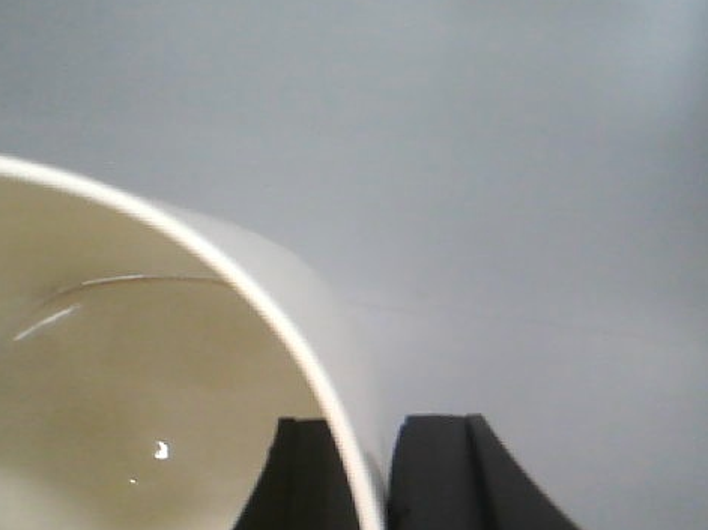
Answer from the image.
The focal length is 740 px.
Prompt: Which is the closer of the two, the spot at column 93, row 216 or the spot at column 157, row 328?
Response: spot at column 93, row 216

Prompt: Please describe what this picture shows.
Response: The picture shows a close view of a pale, round-rimmed container with a beige interior at the left, with dark gripper fingers at its edge and a plain grey surface behind it.

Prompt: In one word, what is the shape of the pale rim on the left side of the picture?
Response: Round

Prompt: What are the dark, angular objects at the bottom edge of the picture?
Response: The gripper's fingers

